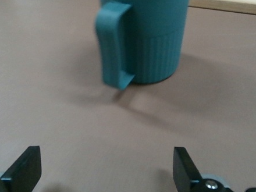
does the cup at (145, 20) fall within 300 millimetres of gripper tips Yes.
